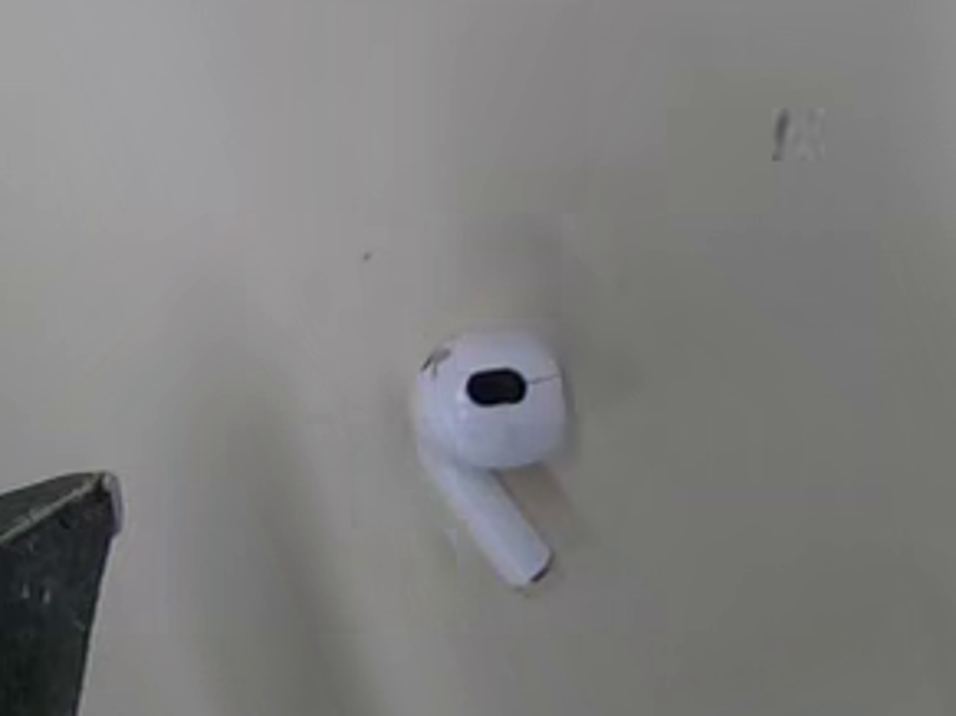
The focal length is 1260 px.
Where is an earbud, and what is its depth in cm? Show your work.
Location: (491, 389)
Edge pixels: (422, 459), (543, 459)
Apparent size = 543 − 422 = 121 px
Physical size ≈ 1.4 cm
Depth = focal length × physical size ÷ apparent size = 1260 × 1.4 ÷ 121 = 14.6 cm
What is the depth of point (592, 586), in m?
0.149
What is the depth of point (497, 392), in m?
0.137
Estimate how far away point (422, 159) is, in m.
0.133
